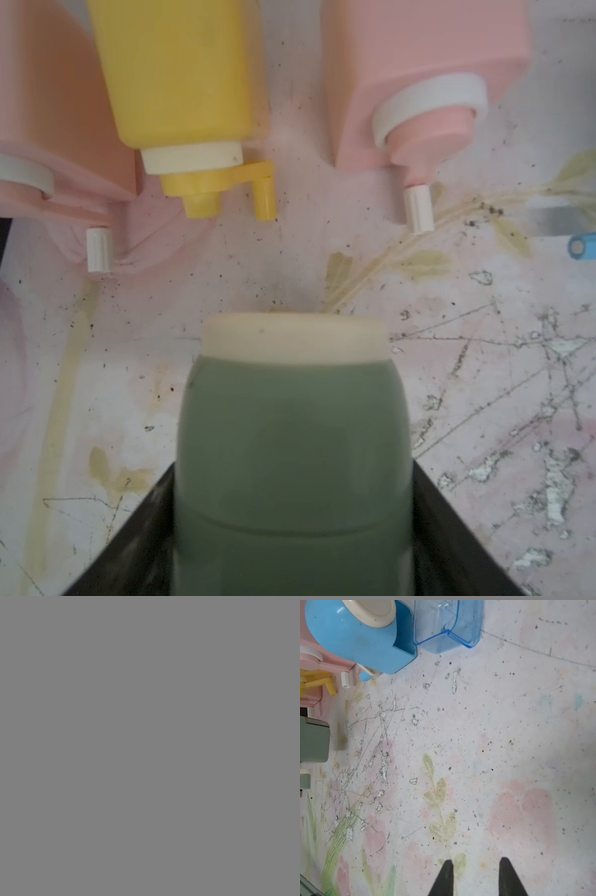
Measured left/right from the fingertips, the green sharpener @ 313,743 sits 22.7 cm left.
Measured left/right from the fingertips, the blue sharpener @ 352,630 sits 10.5 cm left.
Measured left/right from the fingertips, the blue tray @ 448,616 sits 2.6 cm left.
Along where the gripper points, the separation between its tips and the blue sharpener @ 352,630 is 13.2 cm.
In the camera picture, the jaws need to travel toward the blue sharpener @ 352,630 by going up.
